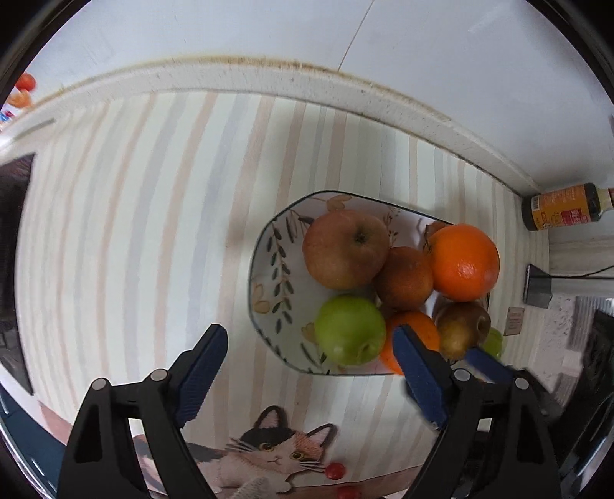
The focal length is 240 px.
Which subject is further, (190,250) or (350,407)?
(350,407)

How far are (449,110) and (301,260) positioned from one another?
9.48 inches

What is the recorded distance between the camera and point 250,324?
20.4 centimetres

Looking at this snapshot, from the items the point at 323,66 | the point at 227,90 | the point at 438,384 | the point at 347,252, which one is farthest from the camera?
the point at 227,90

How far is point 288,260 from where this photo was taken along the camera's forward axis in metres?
0.200

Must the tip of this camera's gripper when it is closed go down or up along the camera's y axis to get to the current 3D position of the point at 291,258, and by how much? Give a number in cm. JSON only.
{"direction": "up", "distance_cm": 3.7}

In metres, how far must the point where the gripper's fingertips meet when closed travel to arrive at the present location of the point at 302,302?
0.074

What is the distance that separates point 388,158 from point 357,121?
55 millimetres

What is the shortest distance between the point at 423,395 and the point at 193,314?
0.193 metres

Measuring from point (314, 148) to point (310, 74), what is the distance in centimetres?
8.0

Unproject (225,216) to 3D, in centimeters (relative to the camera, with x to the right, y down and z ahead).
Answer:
(-7.5, -4.1, 20.1)

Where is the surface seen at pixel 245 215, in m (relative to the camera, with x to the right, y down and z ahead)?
(-0.058, -0.041, 0.205)

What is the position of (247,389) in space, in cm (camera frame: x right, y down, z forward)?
(-6.0, 12.6, 20.1)

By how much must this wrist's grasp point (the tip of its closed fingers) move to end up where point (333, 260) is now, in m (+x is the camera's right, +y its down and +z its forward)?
(0.017, -0.035, 0.025)

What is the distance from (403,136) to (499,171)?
182 millimetres

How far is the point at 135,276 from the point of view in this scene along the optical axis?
0.182 meters

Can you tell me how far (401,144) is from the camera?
0.785 ft

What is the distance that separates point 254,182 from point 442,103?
0.737 ft

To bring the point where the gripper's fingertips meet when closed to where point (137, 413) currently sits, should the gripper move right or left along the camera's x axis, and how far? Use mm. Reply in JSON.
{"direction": "left", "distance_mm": 60}

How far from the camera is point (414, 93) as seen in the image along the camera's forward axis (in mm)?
184

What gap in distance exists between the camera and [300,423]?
209 millimetres

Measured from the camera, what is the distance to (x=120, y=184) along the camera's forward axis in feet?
0.584

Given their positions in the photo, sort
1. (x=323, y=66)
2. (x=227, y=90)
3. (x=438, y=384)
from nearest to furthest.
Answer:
1. (x=438, y=384)
2. (x=323, y=66)
3. (x=227, y=90)

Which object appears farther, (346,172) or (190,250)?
(346,172)

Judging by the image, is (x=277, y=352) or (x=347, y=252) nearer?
(x=347, y=252)

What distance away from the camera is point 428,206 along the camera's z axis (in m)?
0.244

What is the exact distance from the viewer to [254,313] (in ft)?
0.577
